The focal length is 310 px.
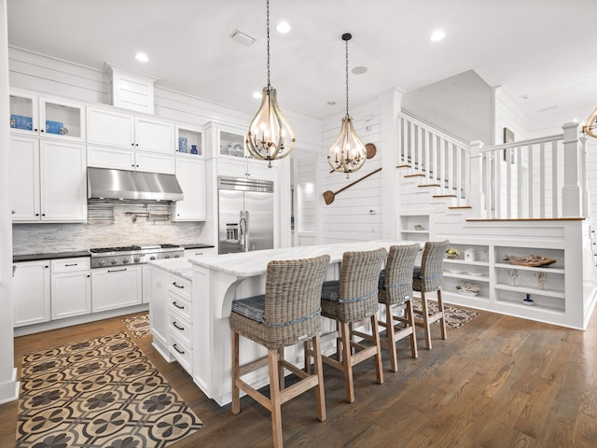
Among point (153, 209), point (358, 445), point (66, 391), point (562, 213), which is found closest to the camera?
point (358, 445)

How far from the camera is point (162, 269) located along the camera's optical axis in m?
2.77

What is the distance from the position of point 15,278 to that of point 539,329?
585cm

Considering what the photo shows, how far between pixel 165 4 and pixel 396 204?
4195mm

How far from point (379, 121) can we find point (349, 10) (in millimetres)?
2531

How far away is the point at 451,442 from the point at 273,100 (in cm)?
279

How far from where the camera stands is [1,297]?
7.06 feet

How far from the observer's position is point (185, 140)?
5.02 metres

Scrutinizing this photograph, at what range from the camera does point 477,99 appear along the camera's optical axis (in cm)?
641

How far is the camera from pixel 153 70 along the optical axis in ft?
14.5

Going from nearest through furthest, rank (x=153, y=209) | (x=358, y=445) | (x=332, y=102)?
(x=358, y=445), (x=153, y=209), (x=332, y=102)

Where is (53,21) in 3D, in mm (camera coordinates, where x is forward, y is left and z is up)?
(3324, 2637, 2185)

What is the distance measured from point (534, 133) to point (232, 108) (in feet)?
25.0

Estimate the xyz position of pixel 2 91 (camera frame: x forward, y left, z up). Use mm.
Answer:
(2150, 2063, 920)

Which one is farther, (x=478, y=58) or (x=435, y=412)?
(x=478, y=58)

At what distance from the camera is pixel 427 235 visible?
5102mm

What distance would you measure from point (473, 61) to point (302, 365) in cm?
464

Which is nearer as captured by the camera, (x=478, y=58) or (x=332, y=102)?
(x=478, y=58)

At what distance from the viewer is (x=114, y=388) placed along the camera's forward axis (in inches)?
90.8

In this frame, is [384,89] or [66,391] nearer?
[66,391]

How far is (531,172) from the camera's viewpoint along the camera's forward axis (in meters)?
4.19

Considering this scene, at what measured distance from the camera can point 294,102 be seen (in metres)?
5.83

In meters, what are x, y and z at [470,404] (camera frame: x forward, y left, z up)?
(2.11, -1.17, -1.23)
